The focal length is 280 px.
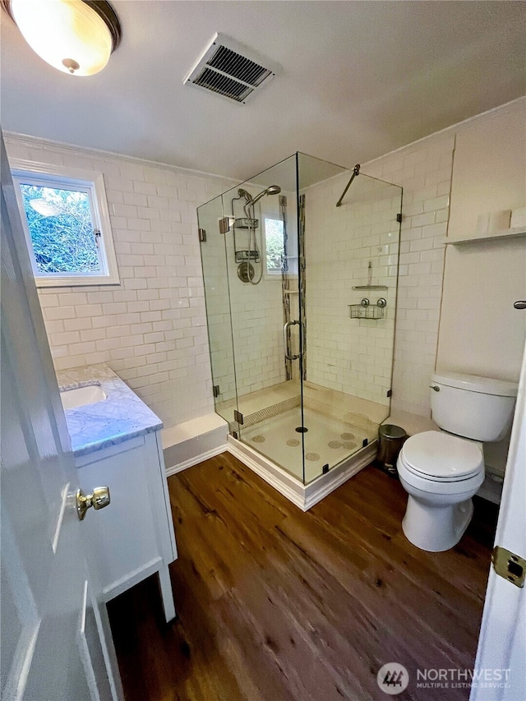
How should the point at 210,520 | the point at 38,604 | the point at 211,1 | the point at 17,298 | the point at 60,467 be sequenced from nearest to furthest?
the point at 38,604 < the point at 17,298 < the point at 60,467 < the point at 211,1 < the point at 210,520

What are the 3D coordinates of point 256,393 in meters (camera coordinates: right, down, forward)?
(-0.07, 0.44, 2.86)

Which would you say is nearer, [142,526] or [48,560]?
[48,560]

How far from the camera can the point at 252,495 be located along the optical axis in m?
1.95

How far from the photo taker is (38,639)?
1.23ft

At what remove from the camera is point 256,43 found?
1.12 metres

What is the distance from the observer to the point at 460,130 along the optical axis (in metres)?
1.74

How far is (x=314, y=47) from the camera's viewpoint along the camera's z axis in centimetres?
115

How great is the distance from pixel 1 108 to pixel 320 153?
1908mm

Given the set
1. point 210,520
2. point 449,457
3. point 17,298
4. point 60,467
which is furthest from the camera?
point 210,520

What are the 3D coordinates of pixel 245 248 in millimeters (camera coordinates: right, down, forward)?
(-168, -970, 2617)

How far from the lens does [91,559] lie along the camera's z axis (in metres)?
0.83

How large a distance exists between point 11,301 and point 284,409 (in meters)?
2.39

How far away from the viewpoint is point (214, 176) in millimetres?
2379

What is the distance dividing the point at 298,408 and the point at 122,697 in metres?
1.94

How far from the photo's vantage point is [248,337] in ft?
9.16

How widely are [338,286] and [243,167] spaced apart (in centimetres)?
134

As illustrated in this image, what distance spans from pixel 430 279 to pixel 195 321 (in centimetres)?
192

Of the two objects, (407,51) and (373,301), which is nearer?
(407,51)

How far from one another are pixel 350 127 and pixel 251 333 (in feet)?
5.79

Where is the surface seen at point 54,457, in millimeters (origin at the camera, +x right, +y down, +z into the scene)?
(-447, 229, 590)

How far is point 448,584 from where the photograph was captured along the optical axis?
4.39 ft

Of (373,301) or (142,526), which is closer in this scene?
(142,526)
